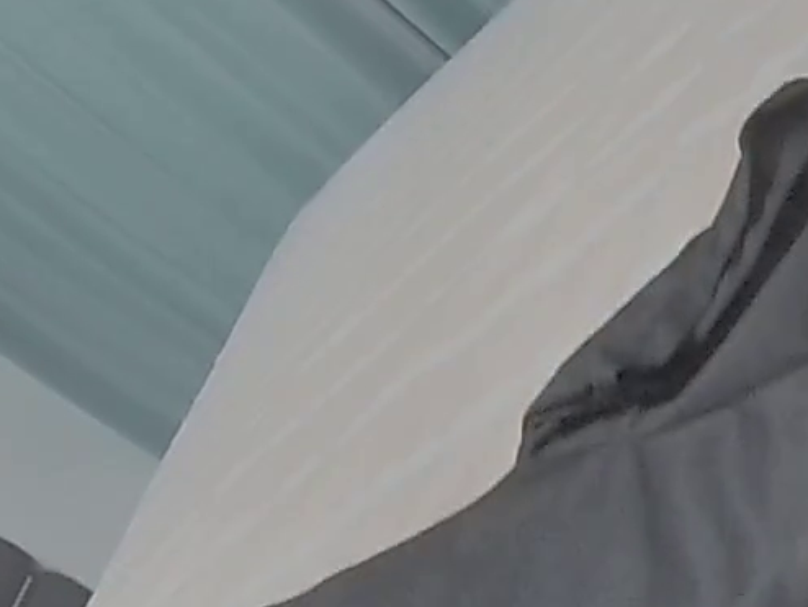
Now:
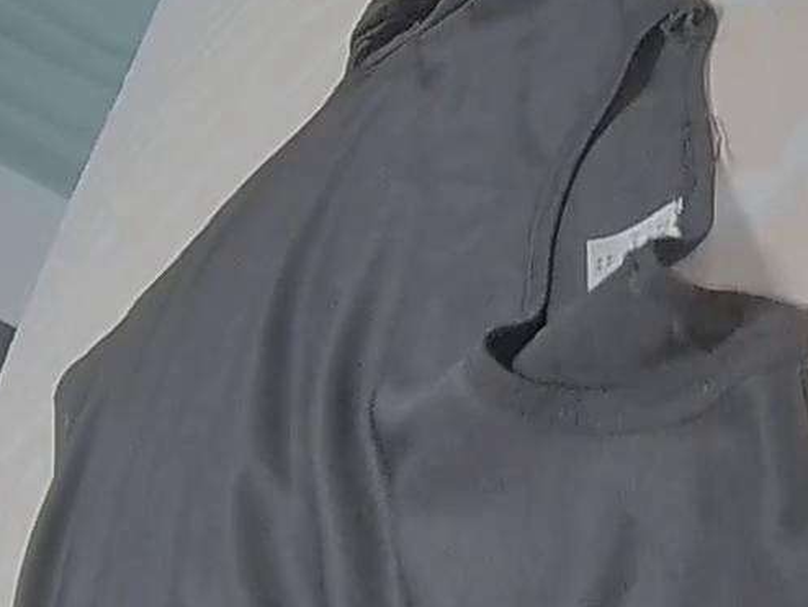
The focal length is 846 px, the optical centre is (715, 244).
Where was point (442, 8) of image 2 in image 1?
[673, 422]
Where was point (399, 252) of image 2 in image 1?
out of view
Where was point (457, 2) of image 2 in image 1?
[702, 417]
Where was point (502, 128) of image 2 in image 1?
out of view
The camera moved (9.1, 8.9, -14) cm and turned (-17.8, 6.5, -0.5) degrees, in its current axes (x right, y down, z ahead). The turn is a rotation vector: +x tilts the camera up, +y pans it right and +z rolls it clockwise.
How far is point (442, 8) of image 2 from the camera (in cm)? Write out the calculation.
Same point in image 1: (673, 422)
Lens distortion: too large to triangulate
Depth: about 39.6 cm
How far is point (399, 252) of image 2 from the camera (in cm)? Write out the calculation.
Same point in image 1: out of view, so can't triangulate
Depth: about 32.4 cm
